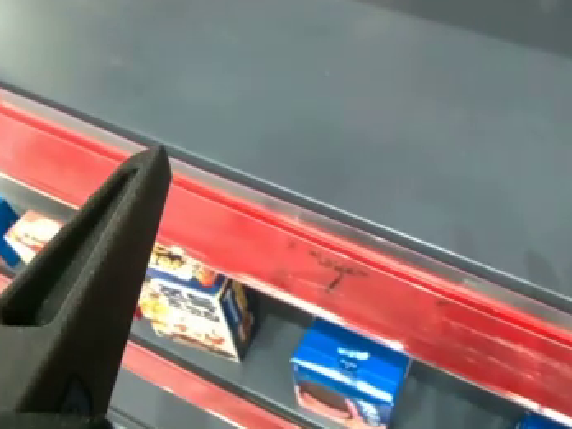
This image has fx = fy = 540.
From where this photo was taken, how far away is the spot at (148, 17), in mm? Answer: Around 341mm.
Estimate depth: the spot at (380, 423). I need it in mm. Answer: Looks like 613mm.
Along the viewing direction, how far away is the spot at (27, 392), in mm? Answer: It's 72mm away.
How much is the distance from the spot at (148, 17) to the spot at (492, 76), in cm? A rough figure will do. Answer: It comes to 21cm.
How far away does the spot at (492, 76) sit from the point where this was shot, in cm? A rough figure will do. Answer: Looks like 29cm.
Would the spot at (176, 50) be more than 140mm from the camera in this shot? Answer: Yes
